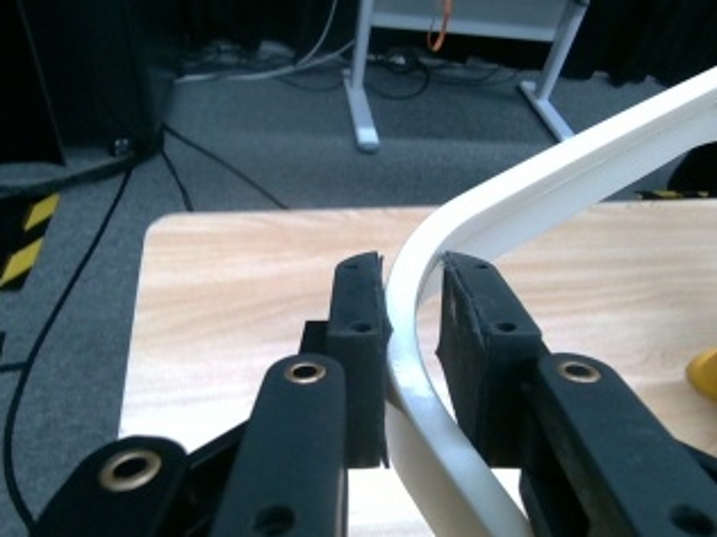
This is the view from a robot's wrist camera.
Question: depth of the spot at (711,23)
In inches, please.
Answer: Around 80.6 in.

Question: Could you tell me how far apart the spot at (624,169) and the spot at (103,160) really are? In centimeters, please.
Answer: 143.6 cm or so.

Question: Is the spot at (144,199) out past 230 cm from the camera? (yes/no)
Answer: no

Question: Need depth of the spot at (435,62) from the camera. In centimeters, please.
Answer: Approximately 206.3 cm.

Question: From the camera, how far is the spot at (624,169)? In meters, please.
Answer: The depth is 0.156 m.

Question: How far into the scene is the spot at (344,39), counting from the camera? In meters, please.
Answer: The depth is 1.834 m.

